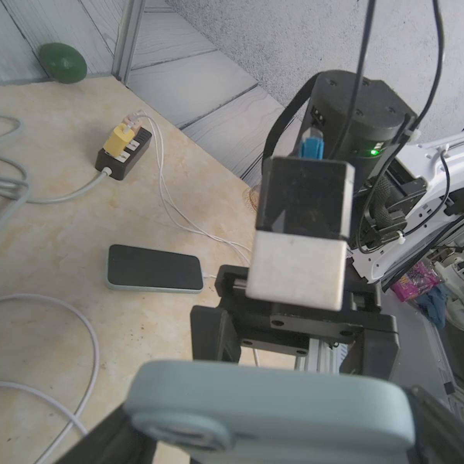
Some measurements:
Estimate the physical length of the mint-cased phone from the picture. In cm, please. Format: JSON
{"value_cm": 14}

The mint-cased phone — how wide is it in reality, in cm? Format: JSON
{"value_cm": 7}

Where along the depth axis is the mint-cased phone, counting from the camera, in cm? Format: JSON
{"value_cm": 41}

